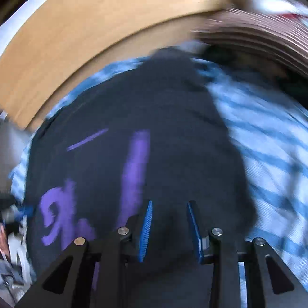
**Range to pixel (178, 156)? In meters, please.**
0.165 m from the camera.

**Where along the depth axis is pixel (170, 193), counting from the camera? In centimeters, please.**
Pixel (170, 193) sits about 14.8 cm away.

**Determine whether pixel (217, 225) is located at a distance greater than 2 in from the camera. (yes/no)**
yes

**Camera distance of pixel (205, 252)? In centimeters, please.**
It's about 6.1 cm away.

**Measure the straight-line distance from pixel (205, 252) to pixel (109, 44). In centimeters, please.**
They're about 54.5 cm apart.

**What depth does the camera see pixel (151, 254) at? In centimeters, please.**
Roughly 12.1 cm.

